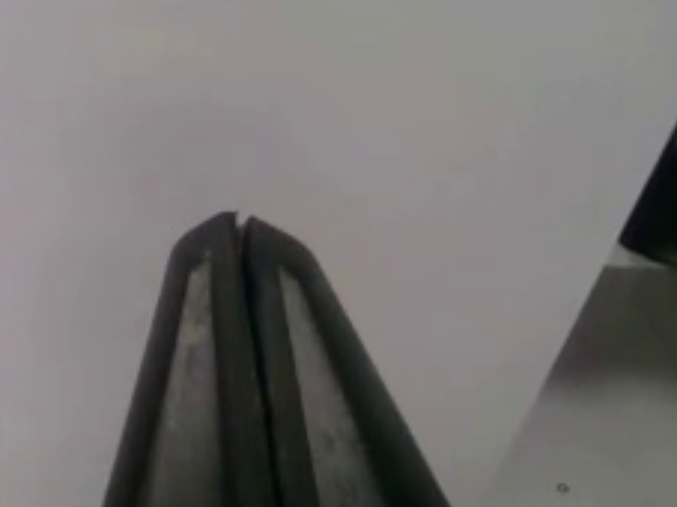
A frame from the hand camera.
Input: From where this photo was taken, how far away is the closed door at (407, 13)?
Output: about 30.5 cm
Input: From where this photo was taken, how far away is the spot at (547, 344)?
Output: about 42.6 cm
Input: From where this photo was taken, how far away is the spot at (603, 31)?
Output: about 33.0 cm
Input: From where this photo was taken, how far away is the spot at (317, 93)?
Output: about 31.6 cm
